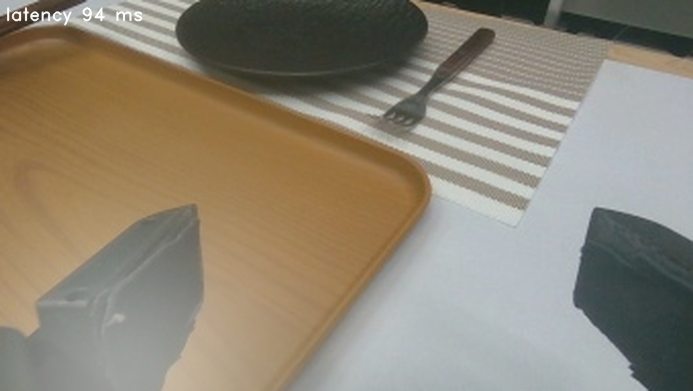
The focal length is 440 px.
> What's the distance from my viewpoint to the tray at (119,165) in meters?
0.261 m
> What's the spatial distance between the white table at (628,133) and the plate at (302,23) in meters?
0.279 m
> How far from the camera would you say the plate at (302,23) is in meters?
0.407 m
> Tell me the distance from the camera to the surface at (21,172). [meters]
0.255 m
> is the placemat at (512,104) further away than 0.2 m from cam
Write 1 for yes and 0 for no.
1
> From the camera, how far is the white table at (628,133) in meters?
0.300 m
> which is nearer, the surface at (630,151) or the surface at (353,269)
The surface at (353,269)
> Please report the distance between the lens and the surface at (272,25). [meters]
0.403 m
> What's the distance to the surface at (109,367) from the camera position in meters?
0.060 m
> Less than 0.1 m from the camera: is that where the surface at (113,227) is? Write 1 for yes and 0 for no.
0
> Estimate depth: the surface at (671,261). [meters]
0.070 m
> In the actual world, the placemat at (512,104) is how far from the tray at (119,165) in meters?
0.267 m
